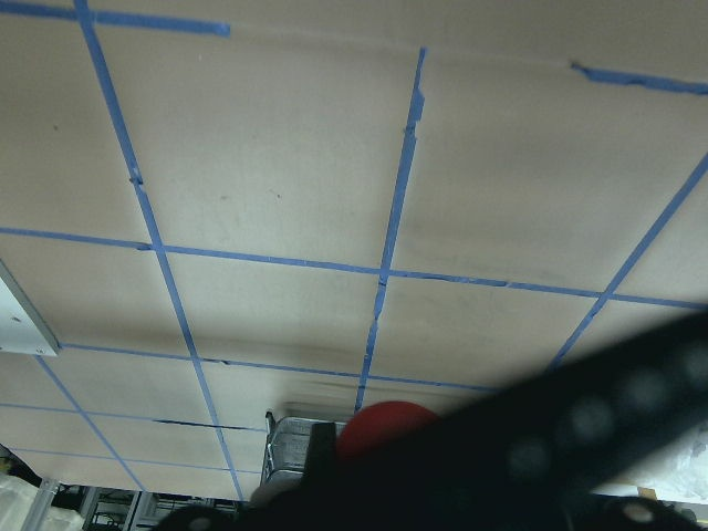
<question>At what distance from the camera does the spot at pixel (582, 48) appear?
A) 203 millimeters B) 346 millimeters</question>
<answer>B)</answer>
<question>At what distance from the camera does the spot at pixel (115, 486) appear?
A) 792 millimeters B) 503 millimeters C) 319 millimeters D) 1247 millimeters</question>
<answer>D)</answer>
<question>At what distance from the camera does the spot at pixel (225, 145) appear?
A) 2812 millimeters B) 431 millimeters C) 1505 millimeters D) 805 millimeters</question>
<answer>B)</answer>
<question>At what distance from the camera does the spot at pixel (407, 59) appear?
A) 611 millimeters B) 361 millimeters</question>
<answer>B)</answer>
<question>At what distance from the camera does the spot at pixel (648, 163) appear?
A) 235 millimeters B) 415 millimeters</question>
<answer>B)</answer>
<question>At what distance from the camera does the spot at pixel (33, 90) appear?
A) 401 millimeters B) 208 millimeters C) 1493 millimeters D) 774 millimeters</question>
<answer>A)</answer>
